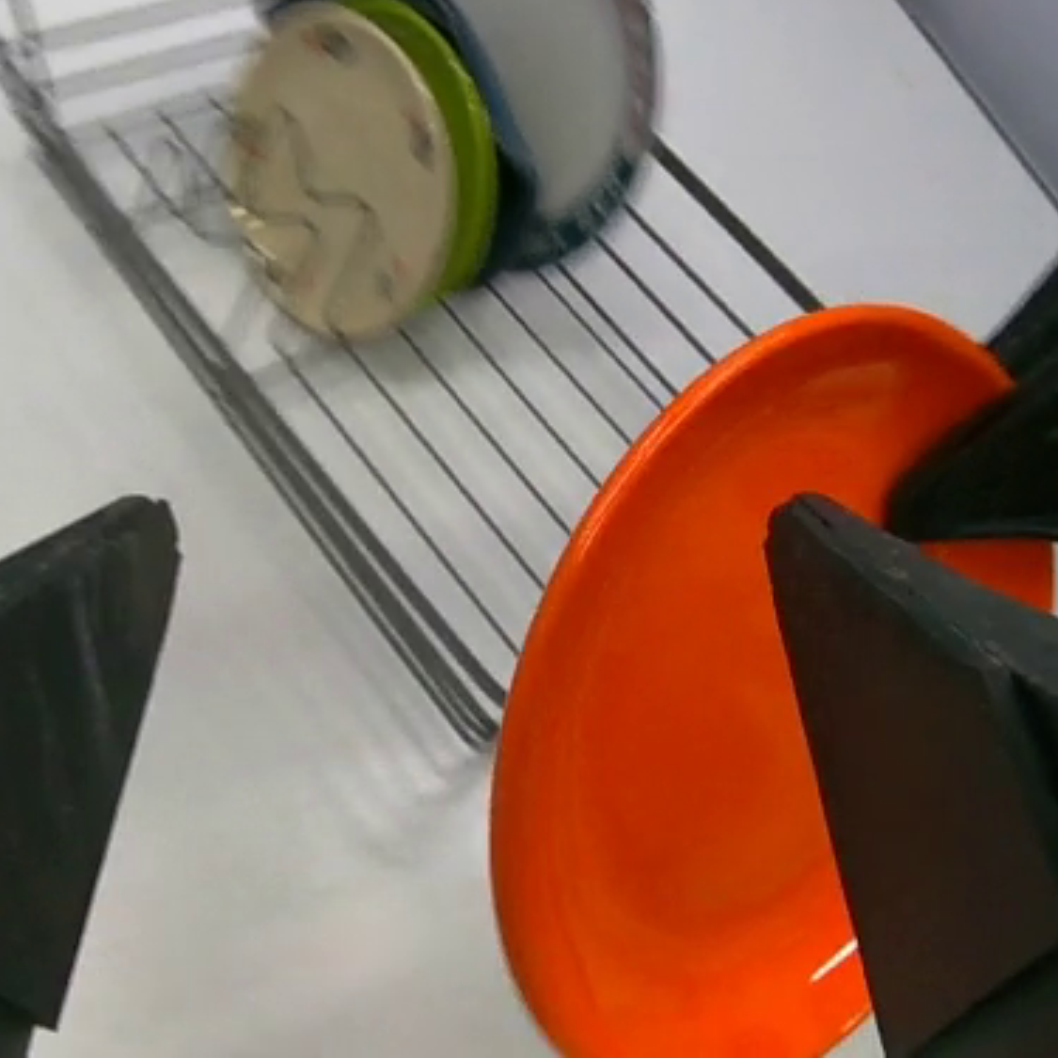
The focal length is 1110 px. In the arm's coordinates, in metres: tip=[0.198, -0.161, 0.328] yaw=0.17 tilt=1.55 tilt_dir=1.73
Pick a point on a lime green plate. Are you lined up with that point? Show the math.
Lime green plate: pixel (424, 43)
Where the gripper would land if it went straight down: (249, 963)
Gap right in the picture ≈ 0.015 m
Gap up in the picture ≈ 0.333 m
Picture right, in the arm's axes = (cos(yaw), sin(yaw)) = (cos(0.17), sin(0.17)) = (0.986, 0.169)
Picture up, in the arm's axes = (-sin(yaw), cos(yaw)) = (-0.169, 0.986)
Move = gap right × picture right + gap up × picture up = 0.015 × (0.986, 0.169) + 0.333 × (-0.169, 0.986) = (-0.041, 0.331) m
Target = tip + move = (0.198, -0.161) + (-0.041, 0.331) = (0.157, 0.170) m
Distance to move = √((-0.041)² + 0.331²) = 0.334 m
Lined up (within 0.02 m)? 0.334 ≥ 0.02, so no
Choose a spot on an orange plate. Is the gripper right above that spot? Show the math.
Orange plate: pixel (661, 861)
Where the gripper would land if it went straight down: (249, 963)
Gap right in the picture ≈ 0.056 m
Gap up in the picture ≈ -0.022 m, after correcting for the viewing angle (in raw pixels, the point is above the landing spot)
Picture right, in the arm's axes = (cos(yaw), sin(yaw)) = (cos(0.17), sin(0.17)) = (0.986, 0.169)
Picture up, in the arm's axes = (-sin(yaw), cos(yaw)) = (-0.169, 0.986)
Move = gap right × picture right + gap up × picture up = 0.056 × (0.986, 0.169) + (-0.022) × (-0.169, 0.986) = (0.059, -0.012) m
Target = tip + move = (0.198, -0.161) + (0.059, -0.012) = (0.257, -0.173) m
Distance to move = √(0.059² + (-0.012)²) = 0.060 m
Lined up (within 0.02 m)? 0.060 ≥ 0.02, so no
